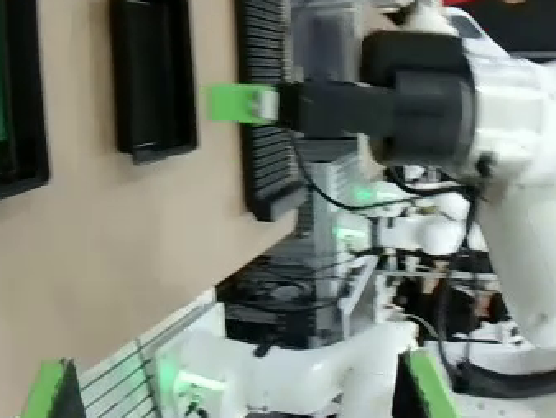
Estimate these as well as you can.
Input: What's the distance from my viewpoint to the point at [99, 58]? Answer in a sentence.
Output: The range from the camera to the point at [99, 58] is 21.9 in.
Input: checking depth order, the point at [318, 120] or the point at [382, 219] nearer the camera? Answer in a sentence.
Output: Between the point at [318, 120] and the point at [382, 219], the one that comes first in depth is the point at [318, 120].
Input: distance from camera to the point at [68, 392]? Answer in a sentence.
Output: The z-distance from the camera to the point at [68, 392] is 5.2 in.
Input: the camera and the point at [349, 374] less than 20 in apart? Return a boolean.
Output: false
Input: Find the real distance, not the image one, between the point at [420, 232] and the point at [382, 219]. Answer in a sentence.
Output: The point at [420, 232] and the point at [382, 219] sit about 7.0 in from each other.
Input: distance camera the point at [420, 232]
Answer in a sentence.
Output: From the lens, the point at [420, 232] is about 81.1 in away.
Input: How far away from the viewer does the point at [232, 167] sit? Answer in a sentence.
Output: Along the camera's viewing axis, the point at [232, 167] is 34.6 in out.
